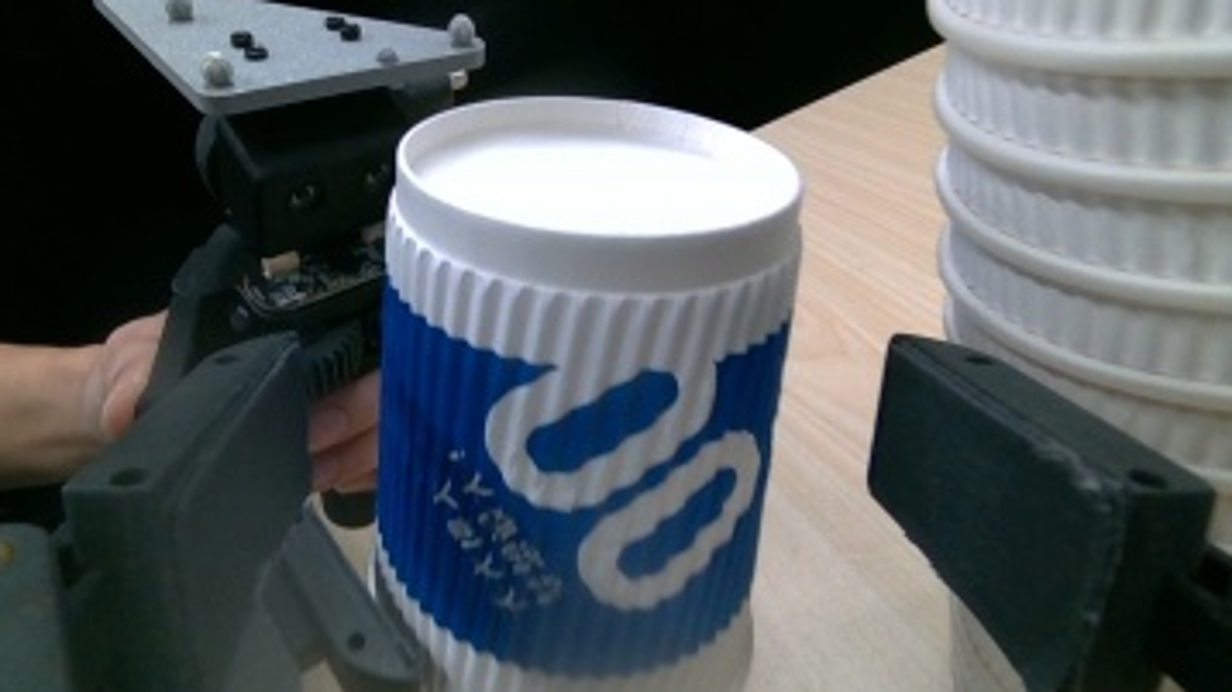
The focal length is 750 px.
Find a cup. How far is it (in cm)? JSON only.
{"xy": [586, 414], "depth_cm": 8.8}
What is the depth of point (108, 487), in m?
0.06
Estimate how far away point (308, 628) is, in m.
0.12
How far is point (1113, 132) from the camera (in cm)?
9.2
